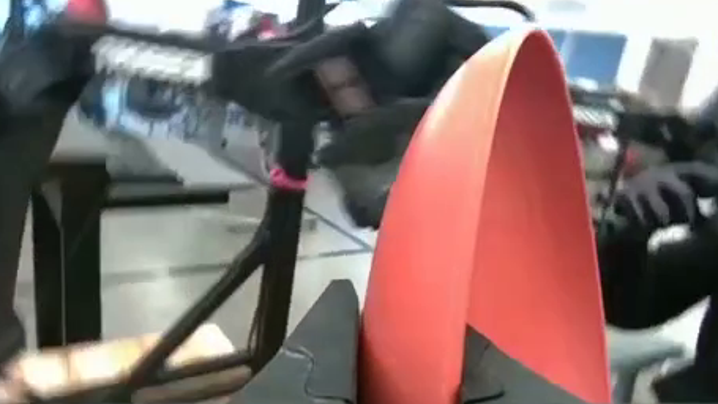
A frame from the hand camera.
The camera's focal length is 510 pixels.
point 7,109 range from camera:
399 mm
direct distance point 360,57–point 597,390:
196 mm
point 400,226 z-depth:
84 mm
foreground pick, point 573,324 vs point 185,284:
Point 573,324
